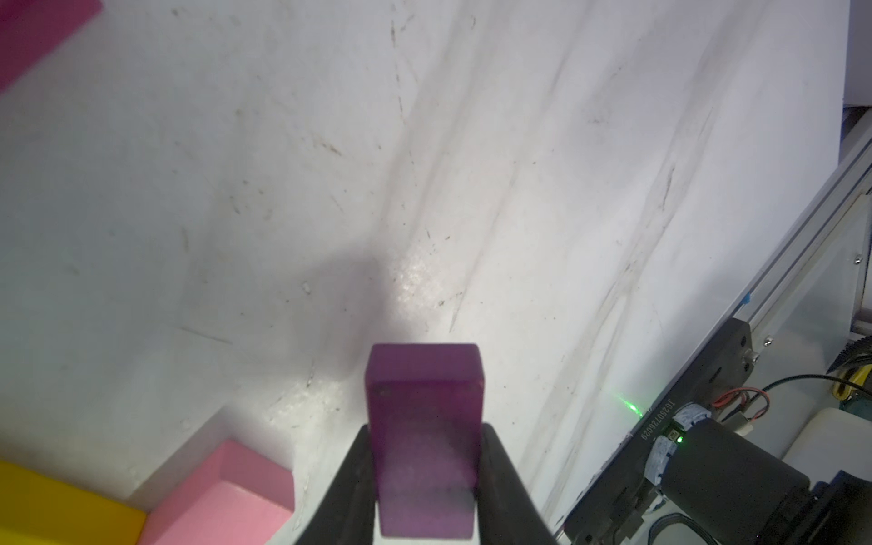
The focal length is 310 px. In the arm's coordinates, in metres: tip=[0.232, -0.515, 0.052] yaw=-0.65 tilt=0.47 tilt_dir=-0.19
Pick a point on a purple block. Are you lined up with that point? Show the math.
Purple block: pixel (425, 400)
Where the gripper would land: (429, 441)
Error right in the image ≈ -0.007 m
Error up in the image ≈ 0.025 m
Image right, in the arm's axes = (cos(yaw), sin(yaw)) = (cos(-0.65), sin(-0.65)) = (0.796, -0.605)
Image up, in the arm's axes = (-sin(yaw), cos(yaw)) = (0.605, 0.796)
Move = error right · image right + error up · image up = -0.007 · (0.796, -0.605) + 0.025 · (0.605, 0.796) = (0.010, 0.024) m
Goal = tip + move = (0.232, -0.515) + (0.010, 0.024) = (0.242, -0.491) m
Distance to move = √(0.010² + 0.024²) = 0.026 m
Lined up (within 0.02 m)? 0.026 ≥ 0.02, so no
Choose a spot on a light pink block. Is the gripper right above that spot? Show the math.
Light pink block: pixel (221, 499)
Where the gripper would land: (429, 441)
Error right in the image ≈ -0.058 m
Error up in the image ≈ -0.009 m
Image right, in the arm's axes = (cos(yaw), sin(yaw)) = (cos(-0.65), sin(-0.65)) = (0.796, -0.605)
Image up, in the arm's axes = (-sin(yaw), cos(yaw)) = (0.605, 0.796)
Move = error right · image right + error up · image up = -0.058 · (0.796, -0.605) + (-0.009) · (0.605, 0.796) = (-0.052, 0.028) m
Goal = tip + move = (0.232, -0.515) + (-0.052, 0.028) = (0.180, -0.487) m
Distance to move = √((-0.052)² + 0.028²) = 0.059 m
Lined up (within 0.02 m)? 0.059 ≥ 0.02, so no
